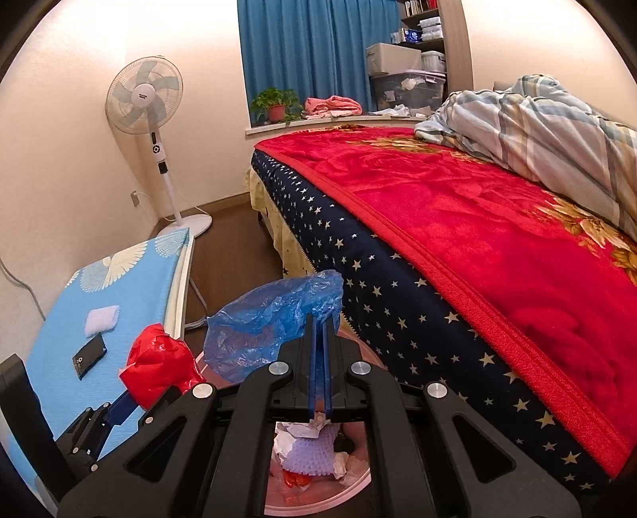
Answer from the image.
further back: pixel column 292, row 369 or the blue plastic bag at column 275, row 323:
The blue plastic bag at column 275, row 323
the blue plastic bag at column 275, row 323 → pixel column 398, row 79 length:
240.8cm
est. distance pixel column 360, row 57 to pixel column 292, row 369:
271.4cm
pixel column 497, row 339 or pixel column 194, row 157 farther away:
Pixel column 194, row 157
pixel column 392, row 225 vs pixel column 398, row 79 nearer:
Pixel column 392, row 225
pixel column 360, row 57 observed depth:
178.2cm
pixel column 258, row 226 depth (from camera):
136.3cm
estimated 3D distance, pixel column 194, row 157 to pixel column 392, row 225:
154.3cm
